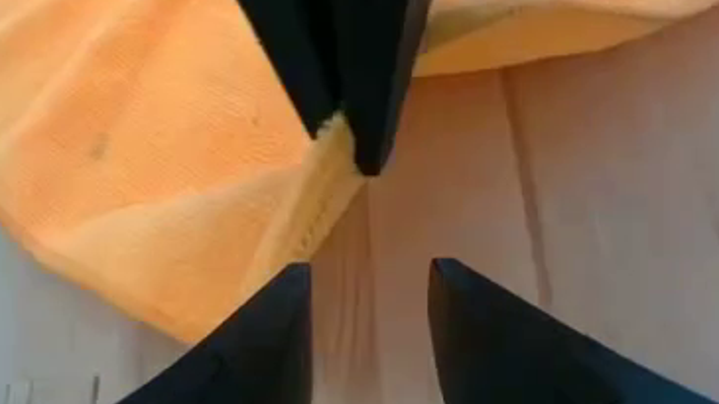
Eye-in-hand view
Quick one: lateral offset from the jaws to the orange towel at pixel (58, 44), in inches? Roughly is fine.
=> left 4
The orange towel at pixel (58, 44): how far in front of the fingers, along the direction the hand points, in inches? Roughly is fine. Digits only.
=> 6
